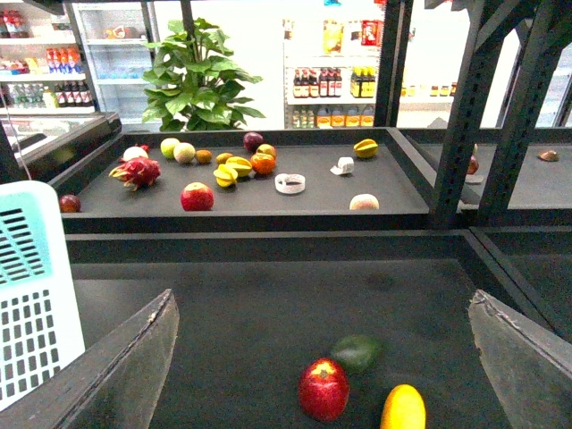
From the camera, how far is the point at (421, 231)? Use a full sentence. From where the picture was taken, the point at (421, 231) is about 33.1 inches away.
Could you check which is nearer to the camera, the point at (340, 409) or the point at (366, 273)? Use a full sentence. In the comparison between the point at (340, 409) and the point at (366, 273), the closer to the camera is the point at (340, 409).
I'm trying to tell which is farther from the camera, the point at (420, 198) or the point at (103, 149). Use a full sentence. As for the point at (420, 198) and the point at (103, 149), the farther away is the point at (103, 149).
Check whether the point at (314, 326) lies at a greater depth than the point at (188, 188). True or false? False.
